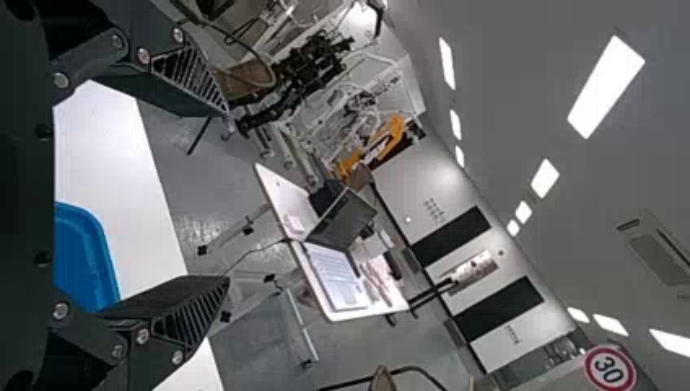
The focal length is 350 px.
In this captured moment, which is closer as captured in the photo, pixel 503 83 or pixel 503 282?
pixel 503 83

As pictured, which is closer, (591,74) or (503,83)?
(591,74)

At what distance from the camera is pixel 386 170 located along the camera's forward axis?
8294 mm

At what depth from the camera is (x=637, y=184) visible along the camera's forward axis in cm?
306.6

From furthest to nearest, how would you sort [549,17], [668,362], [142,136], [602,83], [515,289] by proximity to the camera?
[515,289] > [668,362] > [549,17] > [602,83] > [142,136]

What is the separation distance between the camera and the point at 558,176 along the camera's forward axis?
439.3 centimetres

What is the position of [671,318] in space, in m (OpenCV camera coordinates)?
(3.543, 1.378, 3.884)

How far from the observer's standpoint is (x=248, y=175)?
3075 millimetres

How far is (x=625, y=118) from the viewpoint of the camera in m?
2.725

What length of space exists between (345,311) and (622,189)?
3408 mm

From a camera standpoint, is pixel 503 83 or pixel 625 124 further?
pixel 503 83

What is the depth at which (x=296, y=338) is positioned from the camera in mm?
2215

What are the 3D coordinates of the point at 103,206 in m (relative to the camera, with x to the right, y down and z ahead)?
(-0.313, 0.016, 0.444)

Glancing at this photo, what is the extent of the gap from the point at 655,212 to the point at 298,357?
3.230 m

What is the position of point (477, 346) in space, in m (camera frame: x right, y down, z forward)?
(2.953, 3.544, 8.176)

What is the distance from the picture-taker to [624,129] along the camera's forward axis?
9.265 feet

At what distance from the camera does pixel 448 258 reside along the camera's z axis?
8130 millimetres

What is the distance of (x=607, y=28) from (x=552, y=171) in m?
2.323

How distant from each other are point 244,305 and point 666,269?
13.091 feet

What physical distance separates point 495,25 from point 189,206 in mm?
3383

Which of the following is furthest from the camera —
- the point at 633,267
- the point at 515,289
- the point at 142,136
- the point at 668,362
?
the point at 515,289

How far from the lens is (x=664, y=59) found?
7.003 ft

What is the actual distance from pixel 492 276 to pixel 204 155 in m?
7.283
